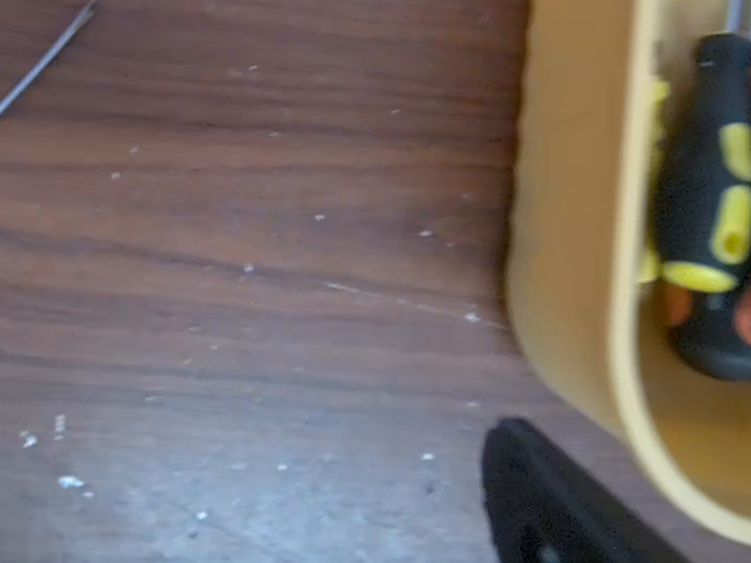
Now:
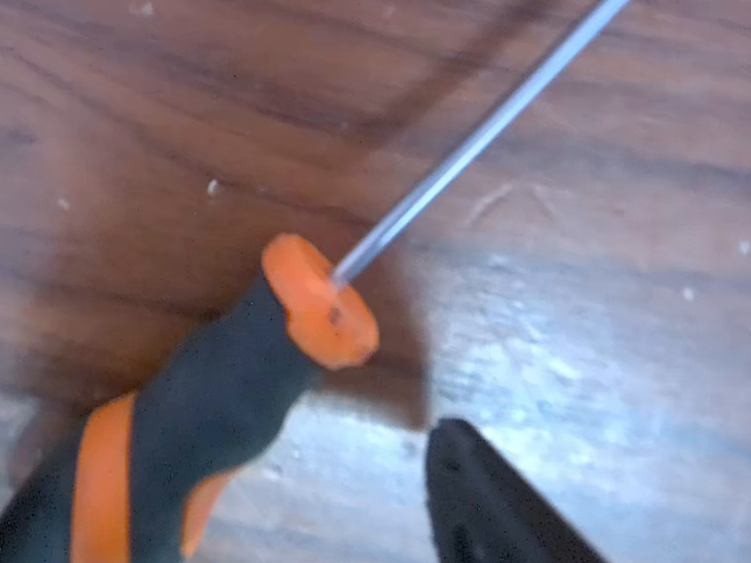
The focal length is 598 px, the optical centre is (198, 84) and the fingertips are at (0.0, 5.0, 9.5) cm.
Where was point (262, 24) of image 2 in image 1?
out of view
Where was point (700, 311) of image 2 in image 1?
[121, 182]
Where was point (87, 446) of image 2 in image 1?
out of view
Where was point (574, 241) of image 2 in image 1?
[56, 154]
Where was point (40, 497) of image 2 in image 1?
out of view
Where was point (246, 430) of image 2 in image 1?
out of view
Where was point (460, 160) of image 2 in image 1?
out of view
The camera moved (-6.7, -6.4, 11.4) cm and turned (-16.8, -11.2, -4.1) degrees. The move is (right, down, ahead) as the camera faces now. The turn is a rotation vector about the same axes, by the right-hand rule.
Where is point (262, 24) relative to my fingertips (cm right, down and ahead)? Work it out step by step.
Same point in image 1: out of view, so can't triangulate
Estimated depth ≈ 9.0 cm
Right of the camera = (x - centre x) · depth / focal length = (262 - 198) · 9.0 / 598 = 1.0 cm
Down from the camera = (y - centre y) · depth / focal length = (24 - 84) · 9.0 / 598 = -0.9 cm
From the fingertips = (right, down, depth) - fingertips = (1.0, -0.9, 9.0) - (0.0, 5.0, 9.5) = (1.0, -5.9, -0.5) cm
Between the fingers? no
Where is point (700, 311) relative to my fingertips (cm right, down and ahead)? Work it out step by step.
Same point in image 1: (121, 182)
Lens distortion: small
Corrected for the turn = (121, 182) rotated by (16.8, 11.2, 4.1) degrees = (239, 3)
Disparity in x = 239 - 700 = -461 px
Pixels from centre = 239 - 198 = 41 px
Depth = (focal length · move right - pixels from centre · move ahead) / disparity = (598 · (-6.7) - 41 · 11.4) / (-461) = (-4006.6 - 467.4) / (-461) = -4474 / (-461) = 9.7 cm
Right of the camera ≈ 8.2 cm
Down from the camera ≈ 3.4 cm
From the fingertips = (right, down, depth) - fingertips = (8.2, 3.4, 9.7) - (0.0, 5.0, 9.5) = (8.2, -1.6, 0.2) cm
Between the fingers? no
